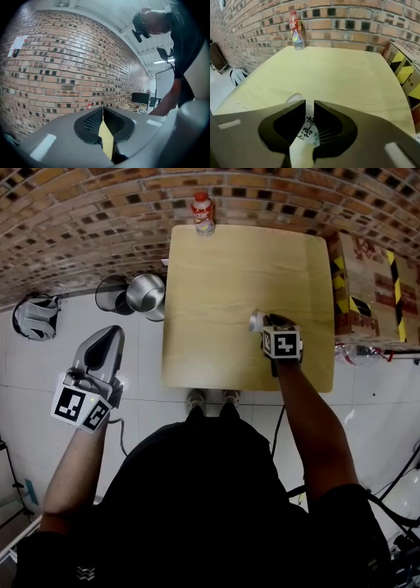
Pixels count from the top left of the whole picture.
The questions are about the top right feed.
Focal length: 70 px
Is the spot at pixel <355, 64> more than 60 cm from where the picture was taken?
no

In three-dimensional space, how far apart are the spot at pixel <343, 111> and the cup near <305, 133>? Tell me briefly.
Best guess: 10 cm.

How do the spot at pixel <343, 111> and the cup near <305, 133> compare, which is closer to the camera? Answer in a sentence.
The spot at pixel <343, 111> is in front.

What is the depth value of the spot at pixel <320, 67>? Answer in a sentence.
I'd say 27 cm.

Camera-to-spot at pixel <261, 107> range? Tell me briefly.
18 cm, roughly.

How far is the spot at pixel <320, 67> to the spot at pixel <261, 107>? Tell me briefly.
Approximately 23 cm.

